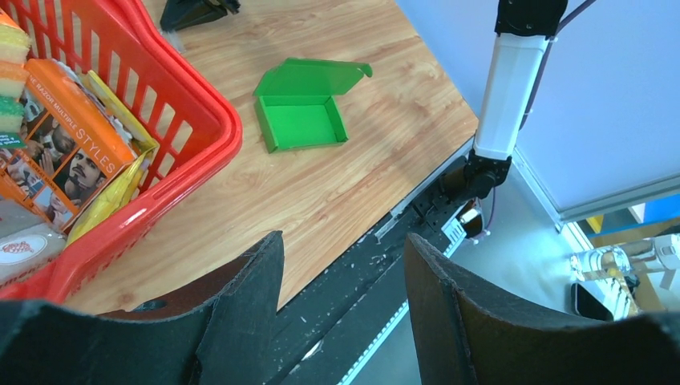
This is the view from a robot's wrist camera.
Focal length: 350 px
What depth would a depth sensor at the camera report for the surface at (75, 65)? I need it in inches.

Approx. 10.0 in

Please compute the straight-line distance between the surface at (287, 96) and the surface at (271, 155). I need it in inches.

Approx. 3.6 in

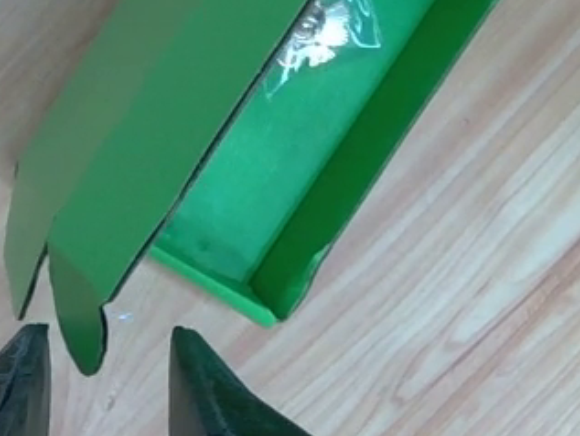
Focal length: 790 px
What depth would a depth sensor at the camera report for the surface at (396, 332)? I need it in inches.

Approx. 10.4 in

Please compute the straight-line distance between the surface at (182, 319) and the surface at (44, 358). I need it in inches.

Approx. 4.6 in

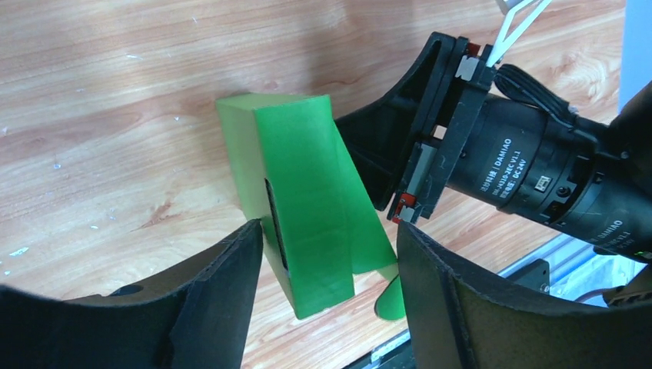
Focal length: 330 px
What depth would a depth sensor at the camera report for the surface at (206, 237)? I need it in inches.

Approx. 9.1 in

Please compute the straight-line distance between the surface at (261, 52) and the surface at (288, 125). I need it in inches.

Approx. 4.9 in

